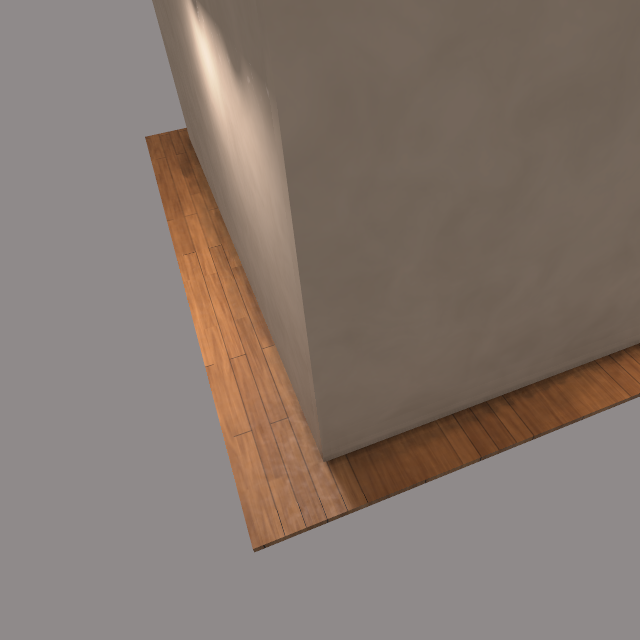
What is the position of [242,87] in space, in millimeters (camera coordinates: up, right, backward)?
(853, -284, -1778)

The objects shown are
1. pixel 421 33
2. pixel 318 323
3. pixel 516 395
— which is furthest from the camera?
pixel 516 395

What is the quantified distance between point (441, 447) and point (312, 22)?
2.345 m

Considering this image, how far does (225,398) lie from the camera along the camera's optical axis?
323.3 cm

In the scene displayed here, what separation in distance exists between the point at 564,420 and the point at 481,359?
737 mm

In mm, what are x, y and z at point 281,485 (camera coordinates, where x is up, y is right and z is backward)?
(-949, -221, -2779)

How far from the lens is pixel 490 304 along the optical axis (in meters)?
2.390

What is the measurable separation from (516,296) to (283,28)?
1.715 meters

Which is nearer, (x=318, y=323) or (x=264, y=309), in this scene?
(x=318, y=323)

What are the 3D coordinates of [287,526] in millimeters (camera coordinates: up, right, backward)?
(-1114, -175, -2614)

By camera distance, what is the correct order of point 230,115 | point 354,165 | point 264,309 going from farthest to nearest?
point 264,309 → point 230,115 → point 354,165

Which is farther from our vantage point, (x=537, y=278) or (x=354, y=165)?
(x=537, y=278)

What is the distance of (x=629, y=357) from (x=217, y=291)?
10.001 feet

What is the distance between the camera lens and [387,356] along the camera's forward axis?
93.49 inches

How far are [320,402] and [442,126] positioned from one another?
1.401 m

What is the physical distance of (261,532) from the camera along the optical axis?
260.2 centimetres

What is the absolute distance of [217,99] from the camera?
2.522 m

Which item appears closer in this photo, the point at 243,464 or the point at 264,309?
the point at 243,464

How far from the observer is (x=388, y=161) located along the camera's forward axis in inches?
64.10

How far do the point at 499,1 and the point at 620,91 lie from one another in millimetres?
704

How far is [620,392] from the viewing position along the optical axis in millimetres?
3054

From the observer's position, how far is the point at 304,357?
2.330 metres

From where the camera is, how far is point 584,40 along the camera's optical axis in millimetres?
1584
